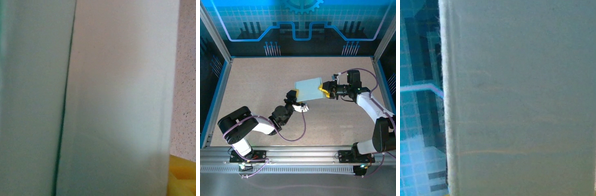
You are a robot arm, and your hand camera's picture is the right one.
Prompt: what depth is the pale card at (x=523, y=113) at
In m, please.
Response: 0.065m.

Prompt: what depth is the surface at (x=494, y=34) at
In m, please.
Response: 0.063m.

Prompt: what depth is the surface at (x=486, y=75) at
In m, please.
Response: 0.064m.

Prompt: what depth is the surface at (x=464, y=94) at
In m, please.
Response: 0.064m.

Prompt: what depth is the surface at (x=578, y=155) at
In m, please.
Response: 0.068m.

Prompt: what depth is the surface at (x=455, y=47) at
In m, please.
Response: 0.063m.

